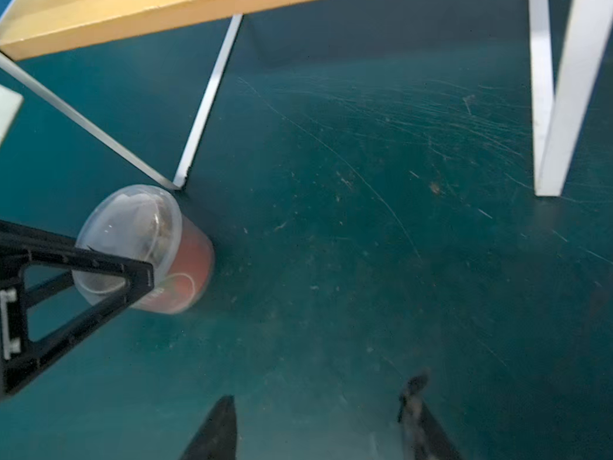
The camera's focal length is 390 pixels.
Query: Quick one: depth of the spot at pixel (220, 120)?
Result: 374 mm
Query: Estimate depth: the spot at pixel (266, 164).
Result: 331 mm
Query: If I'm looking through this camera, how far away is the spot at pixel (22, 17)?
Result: 219 mm
